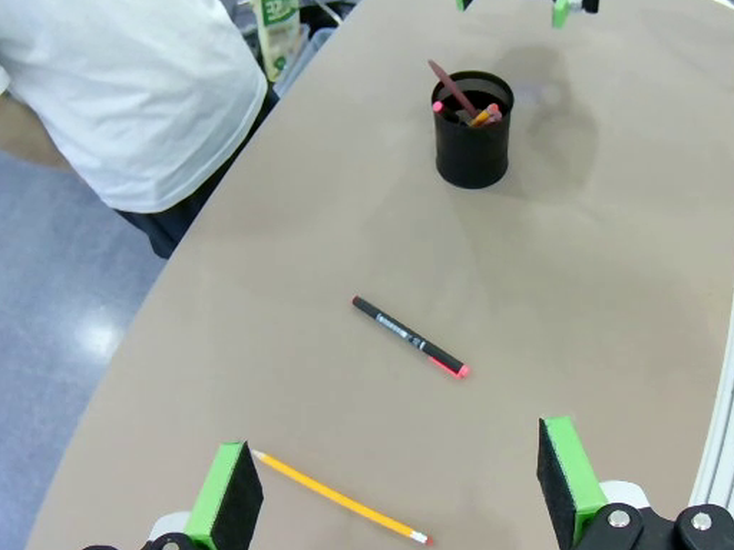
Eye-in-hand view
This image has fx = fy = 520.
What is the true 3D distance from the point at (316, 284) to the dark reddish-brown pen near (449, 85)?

24.5 centimeters.

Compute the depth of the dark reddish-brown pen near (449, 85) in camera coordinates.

49.5 centimeters.

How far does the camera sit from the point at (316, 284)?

53.8 centimeters.

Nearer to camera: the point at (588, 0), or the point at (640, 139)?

The point at (588, 0).

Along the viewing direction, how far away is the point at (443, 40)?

68.5 centimeters.

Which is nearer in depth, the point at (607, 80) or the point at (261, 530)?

The point at (261, 530).

